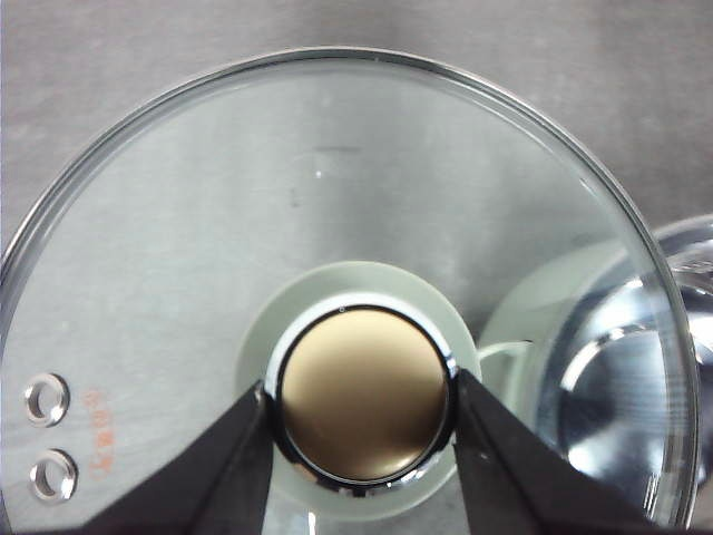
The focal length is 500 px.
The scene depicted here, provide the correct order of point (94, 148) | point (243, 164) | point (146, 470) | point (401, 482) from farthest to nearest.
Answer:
1. point (243, 164)
2. point (146, 470)
3. point (94, 148)
4. point (401, 482)

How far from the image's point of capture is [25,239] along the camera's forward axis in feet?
0.52

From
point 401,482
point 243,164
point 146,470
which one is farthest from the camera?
point 243,164

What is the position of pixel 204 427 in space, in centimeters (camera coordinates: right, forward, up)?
(-12.1, 36.8, -11.6)

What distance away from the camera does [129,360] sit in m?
0.38

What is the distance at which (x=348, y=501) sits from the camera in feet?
0.30

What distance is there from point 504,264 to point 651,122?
0.17 meters

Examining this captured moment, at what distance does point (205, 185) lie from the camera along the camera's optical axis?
397mm

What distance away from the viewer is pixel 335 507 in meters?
0.09

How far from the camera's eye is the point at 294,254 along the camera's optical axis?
391mm

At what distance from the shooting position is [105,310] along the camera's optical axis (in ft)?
1.25

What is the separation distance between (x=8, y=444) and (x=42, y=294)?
0.348 feet

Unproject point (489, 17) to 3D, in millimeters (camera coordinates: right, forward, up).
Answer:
(99, 423, 208)

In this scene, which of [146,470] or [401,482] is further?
[146,470]

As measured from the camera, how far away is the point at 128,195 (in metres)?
0.39

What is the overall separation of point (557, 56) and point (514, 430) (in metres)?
0.41

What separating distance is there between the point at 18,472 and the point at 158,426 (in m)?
0.09

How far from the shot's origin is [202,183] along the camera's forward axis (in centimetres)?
39.7

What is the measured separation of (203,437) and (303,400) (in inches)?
0.77

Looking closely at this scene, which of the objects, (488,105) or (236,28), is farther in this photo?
(236,28)

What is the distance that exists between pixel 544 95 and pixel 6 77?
435 millimetres

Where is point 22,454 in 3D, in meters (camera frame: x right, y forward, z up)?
(-0.239, 0.347, -0.129)

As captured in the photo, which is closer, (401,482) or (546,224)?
(401,482)
